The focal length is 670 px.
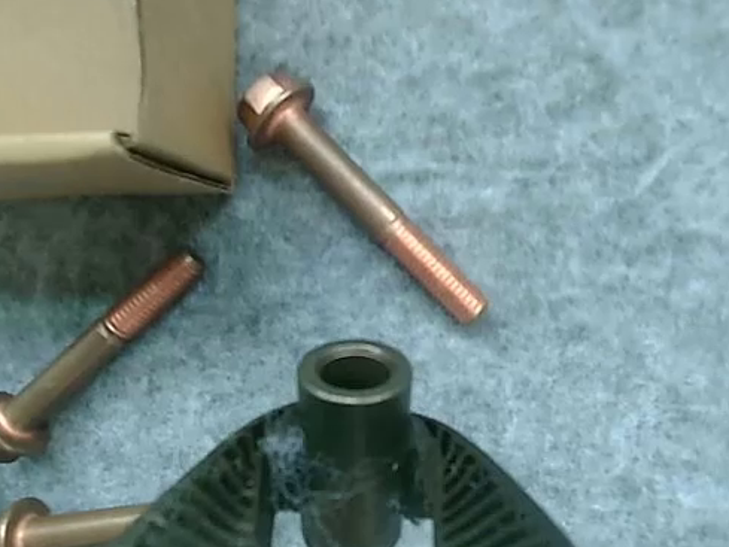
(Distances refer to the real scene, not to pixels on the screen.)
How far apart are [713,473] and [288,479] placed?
102 mm

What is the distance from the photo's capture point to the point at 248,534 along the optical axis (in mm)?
89

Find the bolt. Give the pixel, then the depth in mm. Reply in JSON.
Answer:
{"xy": [360, 218], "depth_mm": 161}

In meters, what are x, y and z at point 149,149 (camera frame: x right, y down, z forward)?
(-0.041, -0.023, 0.131)

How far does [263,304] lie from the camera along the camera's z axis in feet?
0.57

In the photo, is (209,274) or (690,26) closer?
(690,26)

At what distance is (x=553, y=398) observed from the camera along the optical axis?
0.16 metres

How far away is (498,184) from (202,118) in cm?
7.0

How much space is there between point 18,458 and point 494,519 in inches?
5.89

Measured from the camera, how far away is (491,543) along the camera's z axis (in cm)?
8.9

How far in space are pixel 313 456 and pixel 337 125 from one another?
0.09 m

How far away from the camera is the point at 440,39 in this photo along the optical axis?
16.3 cm

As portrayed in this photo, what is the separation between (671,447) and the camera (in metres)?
0.15

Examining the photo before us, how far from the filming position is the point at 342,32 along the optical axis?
168 millimetres

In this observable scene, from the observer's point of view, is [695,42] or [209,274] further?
[209,274]

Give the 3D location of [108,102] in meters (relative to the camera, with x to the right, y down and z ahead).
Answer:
(-0.066, -0.044, 0.179)

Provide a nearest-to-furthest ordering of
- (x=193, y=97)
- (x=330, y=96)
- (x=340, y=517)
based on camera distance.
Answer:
(x=340, y=517) < (x=193, y=97) < (x=330, y=96)

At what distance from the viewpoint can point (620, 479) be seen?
153mm
